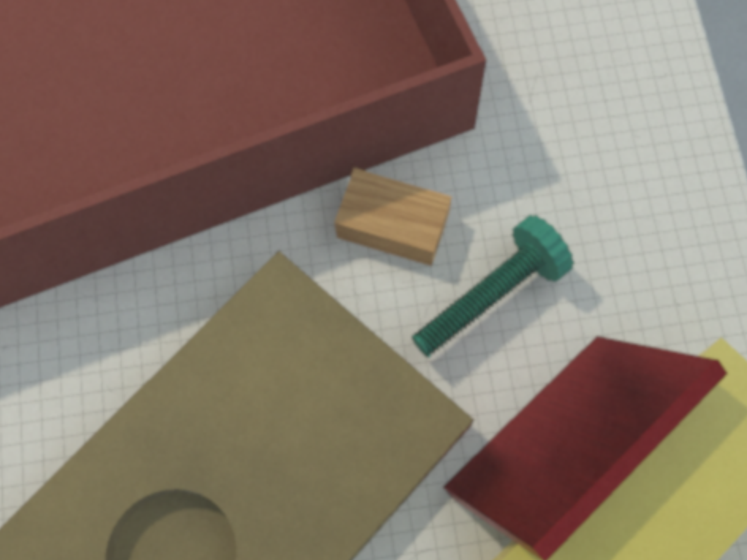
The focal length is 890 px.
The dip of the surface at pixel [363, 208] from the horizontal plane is 0 deg.
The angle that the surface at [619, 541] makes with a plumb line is 90 deg.
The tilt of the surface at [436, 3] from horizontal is 90 deg.
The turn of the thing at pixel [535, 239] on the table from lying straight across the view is 39 deg.
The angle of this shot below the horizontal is 70 deg.
